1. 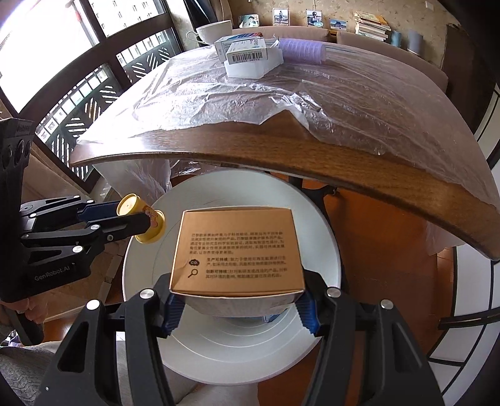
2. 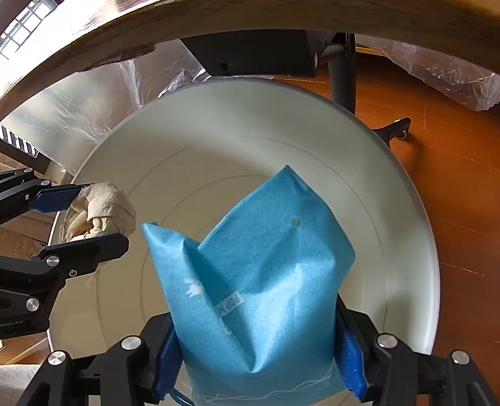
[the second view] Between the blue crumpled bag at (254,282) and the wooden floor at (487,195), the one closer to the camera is the blue crumpled bag.
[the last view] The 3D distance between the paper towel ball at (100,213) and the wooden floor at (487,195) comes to 107.6 centimetres.
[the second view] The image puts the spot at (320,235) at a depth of 8.2 centimetres.
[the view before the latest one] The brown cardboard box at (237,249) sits 8.5 centimetres from the camera.
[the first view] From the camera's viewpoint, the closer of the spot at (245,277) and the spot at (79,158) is the spot at (245,277).
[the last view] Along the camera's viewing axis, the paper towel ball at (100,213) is 14.1 centimetres out.
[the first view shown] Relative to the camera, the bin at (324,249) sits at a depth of 19.3 centimetres.
